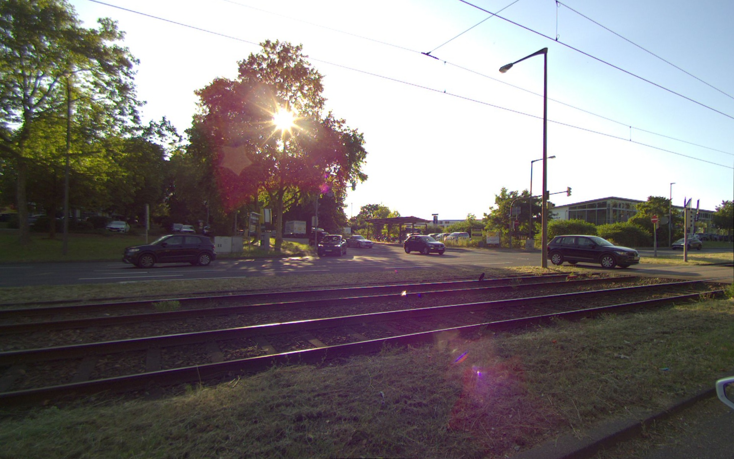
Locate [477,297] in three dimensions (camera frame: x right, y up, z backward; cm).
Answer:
(261, -154, -917)

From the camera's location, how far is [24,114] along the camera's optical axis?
22440 mm

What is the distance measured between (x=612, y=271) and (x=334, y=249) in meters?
18.8

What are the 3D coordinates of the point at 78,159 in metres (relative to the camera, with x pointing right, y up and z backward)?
(-21.93, 5.26, -28.34)

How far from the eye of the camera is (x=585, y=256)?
19.7 meters

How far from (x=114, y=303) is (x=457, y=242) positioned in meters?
40.2

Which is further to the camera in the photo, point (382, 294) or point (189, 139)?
point (189, 139)

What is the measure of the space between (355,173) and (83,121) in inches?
1088

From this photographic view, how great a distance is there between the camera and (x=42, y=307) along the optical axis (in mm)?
7101

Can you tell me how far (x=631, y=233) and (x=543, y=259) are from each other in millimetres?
52489

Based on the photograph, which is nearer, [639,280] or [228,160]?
[639,280]

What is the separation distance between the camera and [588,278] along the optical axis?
13.5 m

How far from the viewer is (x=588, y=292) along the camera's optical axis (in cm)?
1025

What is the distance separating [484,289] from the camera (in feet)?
35.1

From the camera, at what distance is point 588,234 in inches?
2074

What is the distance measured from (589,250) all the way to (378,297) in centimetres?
1522

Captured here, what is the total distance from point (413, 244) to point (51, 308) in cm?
2688

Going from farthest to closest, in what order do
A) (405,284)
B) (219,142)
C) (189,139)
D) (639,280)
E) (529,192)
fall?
(529,192) > (189,139) > (219,142) > (639,280) > (405,284)

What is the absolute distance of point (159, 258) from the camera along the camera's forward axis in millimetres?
17729

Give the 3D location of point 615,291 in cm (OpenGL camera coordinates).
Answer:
(700, -161, -1072)

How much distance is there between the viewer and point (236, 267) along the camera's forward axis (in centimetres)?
1633

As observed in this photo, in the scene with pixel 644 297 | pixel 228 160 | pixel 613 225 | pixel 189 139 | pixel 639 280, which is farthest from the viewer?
pixel 613 225

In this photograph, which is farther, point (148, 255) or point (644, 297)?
point (148, 255)
